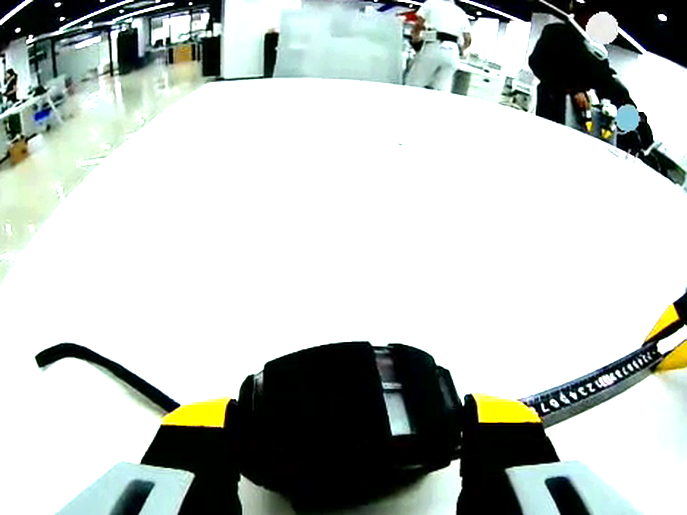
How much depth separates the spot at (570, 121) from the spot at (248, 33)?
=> Depth difference is 2.75 meters.
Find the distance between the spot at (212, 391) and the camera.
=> That's 0.16 meters.
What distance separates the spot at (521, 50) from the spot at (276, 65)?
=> Around 6.35 meters, point to point.
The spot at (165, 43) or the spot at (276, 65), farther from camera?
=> The spot at (165, 43) is further.
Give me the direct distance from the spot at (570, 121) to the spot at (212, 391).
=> Roughly 1.58 meters in a straight line.
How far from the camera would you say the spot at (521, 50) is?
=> About 4.49 meters from the camera.
